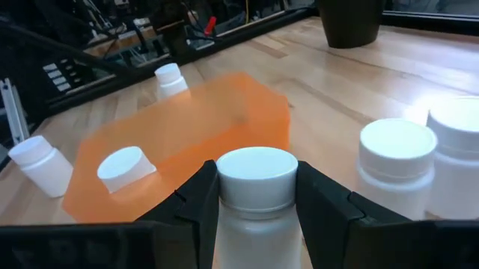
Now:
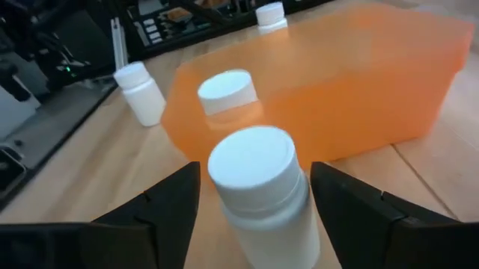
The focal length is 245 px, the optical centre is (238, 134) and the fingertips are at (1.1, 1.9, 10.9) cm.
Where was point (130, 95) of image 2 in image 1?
[30, 171]
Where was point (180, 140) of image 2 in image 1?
[86, 220]
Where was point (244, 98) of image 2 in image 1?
[140, 171]
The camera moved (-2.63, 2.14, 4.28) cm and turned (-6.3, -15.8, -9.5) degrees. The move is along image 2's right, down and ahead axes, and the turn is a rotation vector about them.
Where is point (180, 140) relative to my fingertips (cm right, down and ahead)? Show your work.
Match in image 1: (86, 220)
Lens distortion: small
Corrected for the turn = (86, 220) rotated by (6.3, 15.8, 9.5) degrees = (162, 165)
Disparity in y = 165 - 140 = 25 px
Pixels from centre = 165 - 134 = 31 px
Depth = (focal length * move down - pixels from centre * move ahead) / disparity = (245 * 2.14 - 31 * 4.28) / 25 = (524.3 - 132.68) / 25 = 391.62 / 25 = 15.7 cm
Right of the camera = (x - centre x) * depth / focal length = (180 - 238) * 15.7 / 245 = -3.7 cm
Down from the camera = (y - centre y) * depth / focal length = (140 - 134) * 15.7 / 245 = 0.4 cm
From the fingertips = (right, down, depth) - fingertips = (-3.7, 0.4, 15.7) - (1.1, 1.9, 10.9) = (-4.8, -1.5, 4.8) cm
Between the fingers? no
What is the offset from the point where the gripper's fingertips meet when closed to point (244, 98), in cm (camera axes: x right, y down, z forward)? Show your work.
Match in image 1: (140, 171)
Lens distortion: small
Corrected for the turn = (140, 171) rotated by (6.3, 15.8, 9.5) degrees = (210, 132)
Disparity in x = 210 - 244 = -34 px
Pixels from centre = 210 - 238 = -28 px
Depth = (focal length * move right - pixels from centre * move ahead) / disparity = (245 * (-2.63) - (-28) * 4.28) / (-34) = (-644.35 - (-119.84)) / (-34) = -524.51 / (-34) = 15.4 cm
Right of the camera = (x - centre x) * depth / focal length = (244 - 238) * 15.4 / 245 = 0.4 cm
Down from the camera = (y - centre y) * depth / focal length = (98 - 134) * 15.4 / 245 = -2.3 cm
From the fingertips = (right, down, depth) - fingertips = (0.4, -2.3, 15.4) - (1.1, 1.9, 10.9) = (-0.7, -4.2, 4.5) cm
Between the fingers? no
